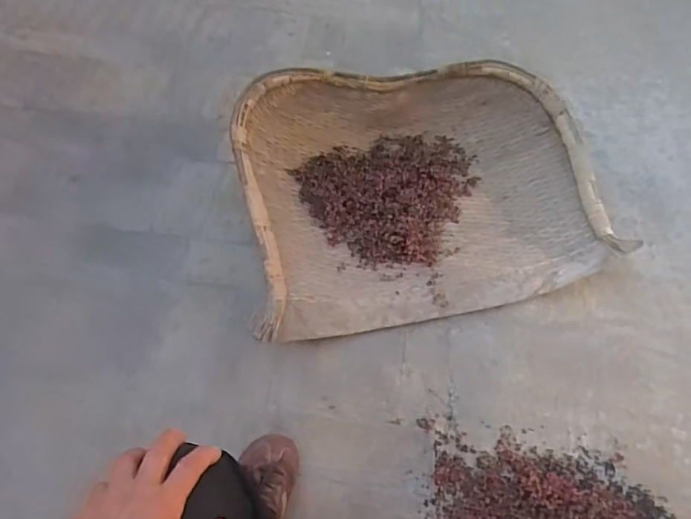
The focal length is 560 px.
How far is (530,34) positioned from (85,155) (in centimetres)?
121.9

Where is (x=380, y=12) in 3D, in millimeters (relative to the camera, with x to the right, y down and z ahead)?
(99, -707, 1611)

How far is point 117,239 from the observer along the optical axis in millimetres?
1081

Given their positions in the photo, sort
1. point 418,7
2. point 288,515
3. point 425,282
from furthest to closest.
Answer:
point 418,7 > point 425,282 > point 288,515

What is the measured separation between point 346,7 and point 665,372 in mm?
1229

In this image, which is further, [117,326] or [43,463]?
[117,326]

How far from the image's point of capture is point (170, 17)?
143.9 cm

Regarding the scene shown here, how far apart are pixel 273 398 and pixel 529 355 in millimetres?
466

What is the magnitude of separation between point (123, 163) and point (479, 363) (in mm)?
825

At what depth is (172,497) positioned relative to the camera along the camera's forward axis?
16.65 inches

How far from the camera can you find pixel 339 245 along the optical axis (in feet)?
3.572

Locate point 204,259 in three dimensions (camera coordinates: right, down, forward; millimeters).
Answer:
(-269, 1, 1076)

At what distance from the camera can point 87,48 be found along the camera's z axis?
131.9 cm

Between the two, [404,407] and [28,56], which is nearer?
[404,407]

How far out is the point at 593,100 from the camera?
1430mm

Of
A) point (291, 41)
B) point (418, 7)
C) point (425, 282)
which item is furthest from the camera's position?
point (418, 7)

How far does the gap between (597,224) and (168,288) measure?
32.13 inches

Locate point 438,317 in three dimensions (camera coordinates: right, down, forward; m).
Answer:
(0.170, 0.106, 1.037)

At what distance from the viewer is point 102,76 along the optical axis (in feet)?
4.185

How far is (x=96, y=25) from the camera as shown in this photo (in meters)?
1.369

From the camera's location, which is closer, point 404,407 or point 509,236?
point 404,407

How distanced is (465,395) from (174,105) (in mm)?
887

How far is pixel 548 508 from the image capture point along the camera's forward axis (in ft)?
2.783
